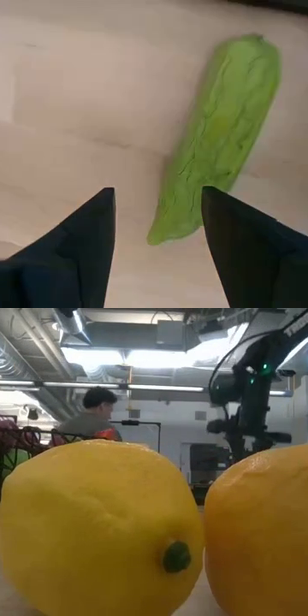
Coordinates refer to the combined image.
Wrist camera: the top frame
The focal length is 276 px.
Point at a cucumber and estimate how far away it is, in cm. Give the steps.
Pixel: (222, 133)
Edge pixels: (178, 238), (258, 35)
Apparent span = √((258 − 178)² + (238 − 35)²) = 218 px
Real span ≈ 11.9 cm
Distance = focal length × real span ÷ apparent span = 276 × 11.9 ÷ 218 = 15.1 cm
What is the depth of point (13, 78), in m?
0.182
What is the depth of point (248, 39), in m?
0.140
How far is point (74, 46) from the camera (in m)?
0.173
